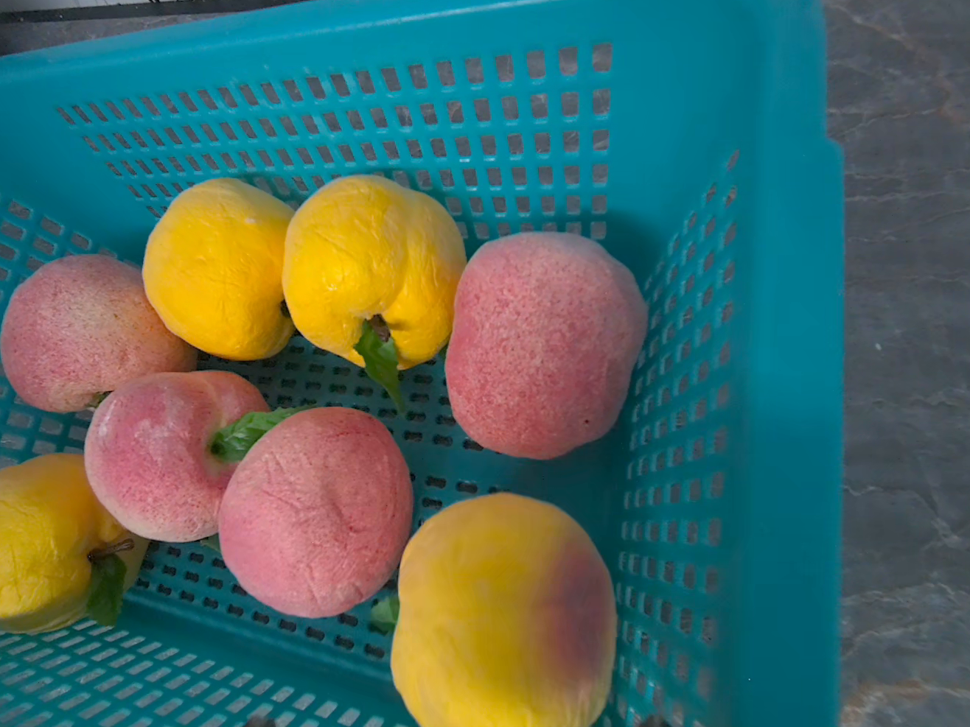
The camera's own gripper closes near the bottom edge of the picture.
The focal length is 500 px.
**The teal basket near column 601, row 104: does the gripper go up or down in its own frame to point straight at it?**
Go up.

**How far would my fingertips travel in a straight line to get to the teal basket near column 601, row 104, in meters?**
0.181 m from the fingertips.

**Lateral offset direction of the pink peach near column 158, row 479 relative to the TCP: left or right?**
For the pink peach near column 158, row 479, it's left.

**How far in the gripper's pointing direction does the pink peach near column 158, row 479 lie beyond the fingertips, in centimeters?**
The pink peach near column 158, row 479: 9.6 cm.

